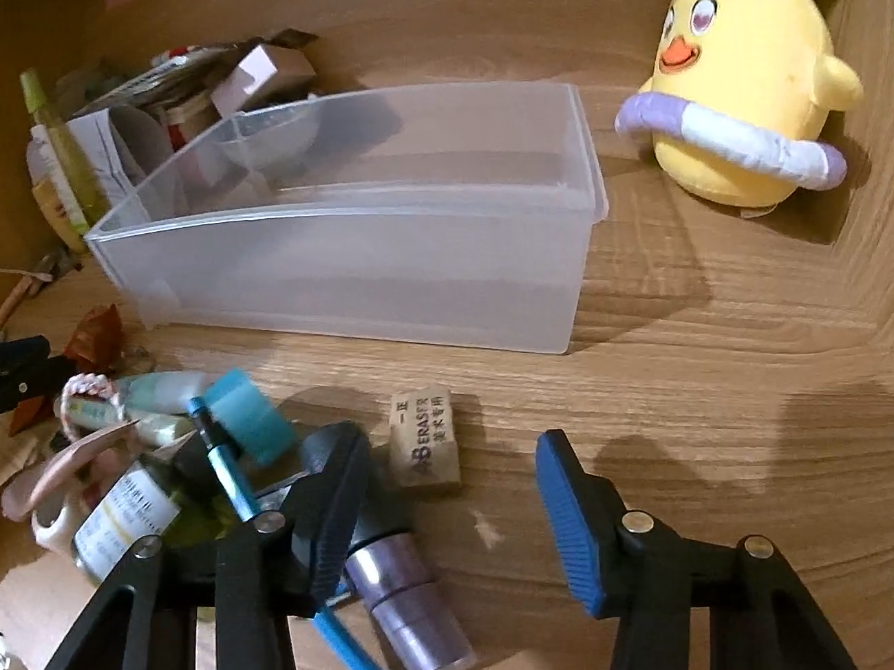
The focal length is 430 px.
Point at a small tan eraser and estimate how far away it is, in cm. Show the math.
Pixel: (427, 443)
Opposite edges: (384, 446), (454, 436)
Size in the image = sqrt((454 - 384)^2 + (446 - 436)^2) = 71 px
True size ≈ 2.6 cm
Depth = focal length * true size / size in the image = 430 * 2.6 / 71 = 15.7 cm
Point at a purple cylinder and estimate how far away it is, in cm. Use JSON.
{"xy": [412, 601], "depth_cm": 10.2}
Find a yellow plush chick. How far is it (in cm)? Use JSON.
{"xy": [745, 85], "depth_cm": 16.0}
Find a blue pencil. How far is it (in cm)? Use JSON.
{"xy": [229, 478], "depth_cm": 11.9}
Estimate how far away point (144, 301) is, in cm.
20.9
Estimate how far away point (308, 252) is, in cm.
15.8
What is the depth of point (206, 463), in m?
0.128
